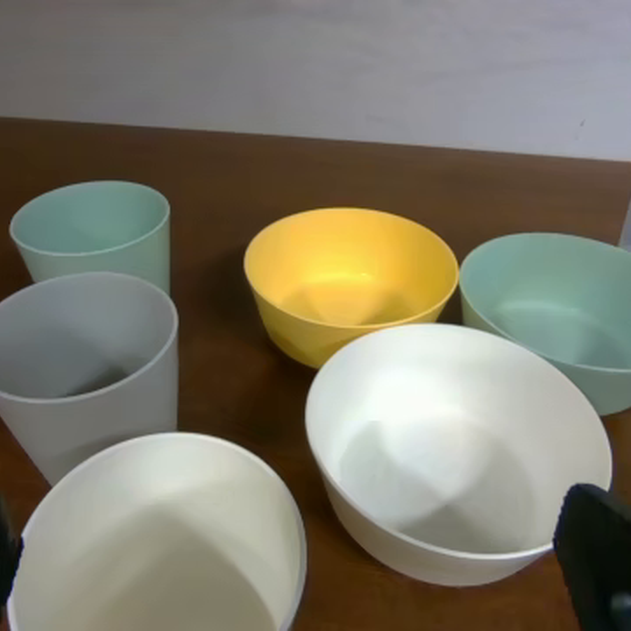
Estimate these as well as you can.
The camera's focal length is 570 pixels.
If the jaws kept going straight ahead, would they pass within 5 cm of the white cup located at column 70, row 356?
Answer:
no
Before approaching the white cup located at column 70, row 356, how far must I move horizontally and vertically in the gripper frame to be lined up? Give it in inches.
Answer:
left 4.0 in, down 2.3 in
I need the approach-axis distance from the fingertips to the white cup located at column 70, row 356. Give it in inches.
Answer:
6.1 in
